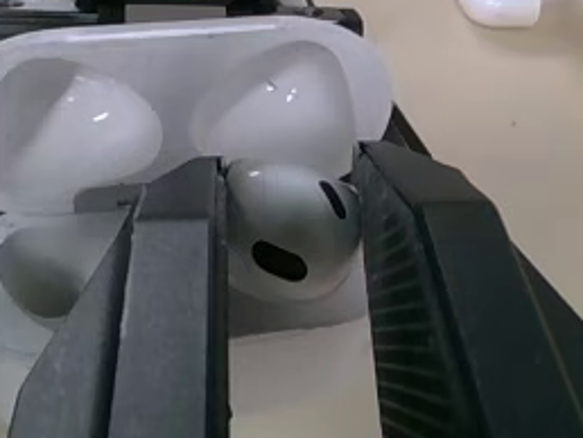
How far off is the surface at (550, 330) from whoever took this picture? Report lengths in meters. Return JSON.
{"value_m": 0.070}
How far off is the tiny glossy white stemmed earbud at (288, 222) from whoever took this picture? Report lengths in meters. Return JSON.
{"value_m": 0.101}
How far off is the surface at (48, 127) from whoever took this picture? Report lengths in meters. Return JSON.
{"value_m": 0.105}
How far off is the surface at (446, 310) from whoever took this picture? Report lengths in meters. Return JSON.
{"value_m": 0.070}
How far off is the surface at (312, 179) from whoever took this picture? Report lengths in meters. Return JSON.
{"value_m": 0.105}
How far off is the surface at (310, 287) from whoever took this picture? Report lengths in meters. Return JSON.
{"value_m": 0.105}
